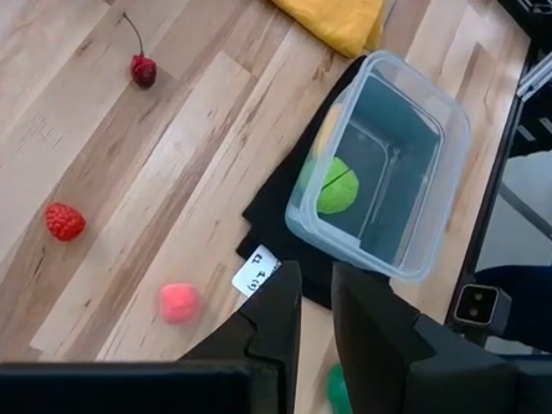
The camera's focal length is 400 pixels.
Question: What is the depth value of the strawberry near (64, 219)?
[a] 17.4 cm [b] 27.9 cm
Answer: b

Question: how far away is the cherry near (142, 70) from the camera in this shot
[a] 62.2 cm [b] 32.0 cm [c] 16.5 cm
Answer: b

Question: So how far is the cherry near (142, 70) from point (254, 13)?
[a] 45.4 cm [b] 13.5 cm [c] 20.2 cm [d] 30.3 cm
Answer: b

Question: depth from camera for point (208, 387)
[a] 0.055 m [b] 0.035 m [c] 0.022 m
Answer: b

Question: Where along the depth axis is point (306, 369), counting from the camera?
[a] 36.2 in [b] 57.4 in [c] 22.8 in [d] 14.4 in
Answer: d

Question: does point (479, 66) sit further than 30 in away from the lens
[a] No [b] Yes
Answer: a

